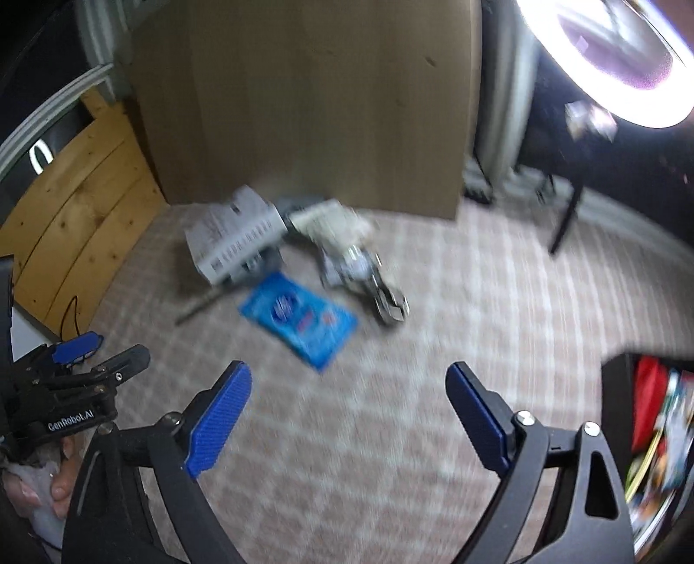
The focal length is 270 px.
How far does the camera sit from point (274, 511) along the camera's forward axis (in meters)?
0.165

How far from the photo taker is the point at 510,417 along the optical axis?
0.069 metres

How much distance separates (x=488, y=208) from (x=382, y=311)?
0.748 feet

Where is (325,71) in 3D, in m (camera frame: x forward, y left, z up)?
(0.226, 0.025, 0.246)

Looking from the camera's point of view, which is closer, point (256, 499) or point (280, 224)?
point (256, 499)

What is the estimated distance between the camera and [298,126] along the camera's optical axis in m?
0.288

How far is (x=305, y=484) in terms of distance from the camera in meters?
0.179

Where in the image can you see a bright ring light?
[615, 52]

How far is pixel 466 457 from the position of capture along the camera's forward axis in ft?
0.581

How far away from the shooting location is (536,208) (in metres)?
0.328

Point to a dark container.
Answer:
[615, 390]

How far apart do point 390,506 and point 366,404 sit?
3.80 inches

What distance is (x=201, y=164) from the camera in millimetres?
370

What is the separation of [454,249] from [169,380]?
36.6 cm

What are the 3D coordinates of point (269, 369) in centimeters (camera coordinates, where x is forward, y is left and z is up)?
(24.1, 7.5, -7.7)

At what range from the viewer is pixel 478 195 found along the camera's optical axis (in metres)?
0.343

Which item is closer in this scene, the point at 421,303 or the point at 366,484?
the point at 366,484

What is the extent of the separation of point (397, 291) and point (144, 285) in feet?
1.220

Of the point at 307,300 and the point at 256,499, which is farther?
the point at 307,300
